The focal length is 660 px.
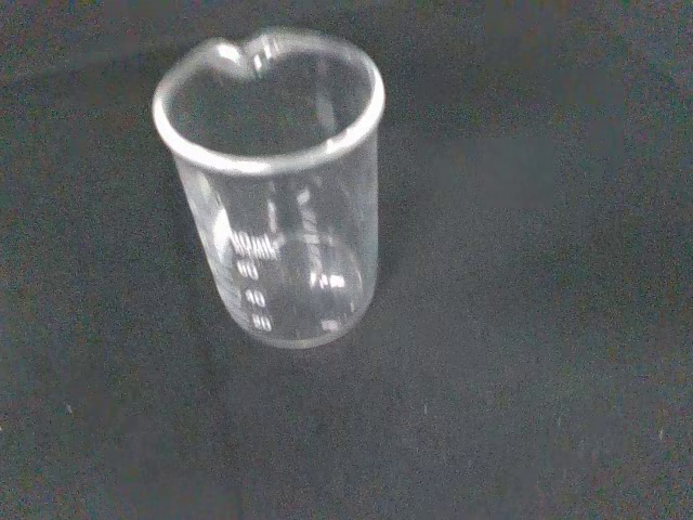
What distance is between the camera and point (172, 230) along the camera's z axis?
238mm

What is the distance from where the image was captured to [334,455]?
181 mm

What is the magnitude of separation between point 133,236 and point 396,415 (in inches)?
4.52

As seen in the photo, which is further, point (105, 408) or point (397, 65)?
point (397, 65)

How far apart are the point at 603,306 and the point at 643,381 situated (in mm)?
27

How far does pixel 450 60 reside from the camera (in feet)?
0.977

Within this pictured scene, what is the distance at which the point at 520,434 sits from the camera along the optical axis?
0.184 m

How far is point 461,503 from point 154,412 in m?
0.089

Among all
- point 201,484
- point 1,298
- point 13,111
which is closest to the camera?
point 201,484

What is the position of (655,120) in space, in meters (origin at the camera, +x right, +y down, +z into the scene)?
(0.123, -0.056, 0.268)

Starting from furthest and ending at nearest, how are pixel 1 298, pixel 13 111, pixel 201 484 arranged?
pixel 13 111 → pixel 1 298 → pixel 201 484

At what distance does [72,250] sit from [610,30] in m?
0.253

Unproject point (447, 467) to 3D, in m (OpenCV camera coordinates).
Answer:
(0.026, 0.056, 0.179)

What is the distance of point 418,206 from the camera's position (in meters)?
0.240

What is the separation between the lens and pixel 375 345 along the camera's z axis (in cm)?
20.3

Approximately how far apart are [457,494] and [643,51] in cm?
22.4

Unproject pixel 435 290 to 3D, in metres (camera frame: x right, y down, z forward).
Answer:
(0.028, 0.010, 0.216)

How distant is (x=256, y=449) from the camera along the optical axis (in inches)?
7.21

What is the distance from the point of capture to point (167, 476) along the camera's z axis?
0.179m

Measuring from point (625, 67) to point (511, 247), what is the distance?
121mm

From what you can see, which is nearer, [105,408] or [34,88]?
[105,408]

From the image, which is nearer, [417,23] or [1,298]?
[1,298]

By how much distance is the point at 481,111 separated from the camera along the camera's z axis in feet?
0.900
